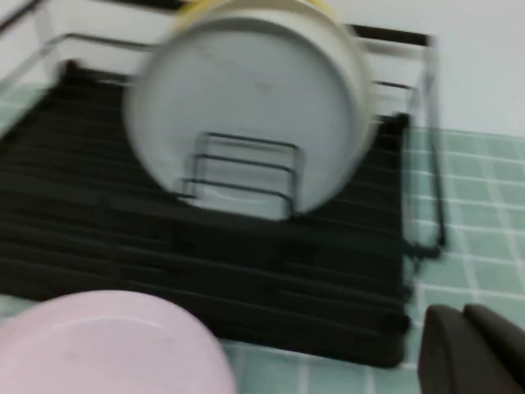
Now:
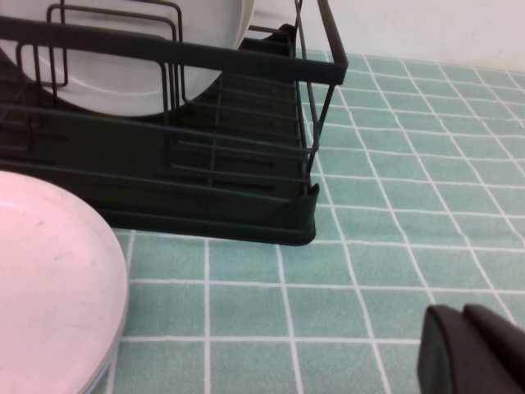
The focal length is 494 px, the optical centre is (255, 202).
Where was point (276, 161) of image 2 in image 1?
[373, 280]
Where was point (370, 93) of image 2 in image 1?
[482, 183]
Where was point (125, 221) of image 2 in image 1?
[236, 335]
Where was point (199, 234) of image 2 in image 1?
[299, 350]
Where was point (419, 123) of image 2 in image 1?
out of view
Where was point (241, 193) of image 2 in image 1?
[337, 323]
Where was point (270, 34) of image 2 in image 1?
[380, 120]
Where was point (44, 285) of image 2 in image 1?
out of view
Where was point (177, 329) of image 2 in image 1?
out of view
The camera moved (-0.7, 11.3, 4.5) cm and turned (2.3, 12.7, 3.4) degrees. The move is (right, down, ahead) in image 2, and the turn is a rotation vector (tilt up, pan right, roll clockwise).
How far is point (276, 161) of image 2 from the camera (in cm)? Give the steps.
In image 1: (373, 280)
Lens distortion: small
Corrected for the turn = (373, 280) rotated by (-2.3, -12.7, -3.4) degrees = (267, 294)
Parallax in y = 294 - 161 = 133 px
Pixels from centre = 294 - 202 = 92 px
Depth = (focal length · move down - pixels from centre · move ahead) / parallax = (494 · 11.3 - 92 · 4.5) / 133 = (5582.2 - 414) / 133 = 5168.2 / 133 = 38.9 cm
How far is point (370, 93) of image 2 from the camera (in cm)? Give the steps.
In image 1: (482, 183)
Lens distortion: small
Corrected for the turn = (482, 183) rotated by (-2.3, -12.7, -3.4) degrees = (359, 194)
Parallax in y = 194 - 93 = 101 px
Pixels from centre = 194 - 202 = -8 px
Depth = (focal length · move down - pixels from centre · move ahead) / parallax = (494 · 11.3 - (-8) · 4.5) / 101 = (5582.2 - (-36)) / 101 = 5618.2 / 101 = 55.6 cm
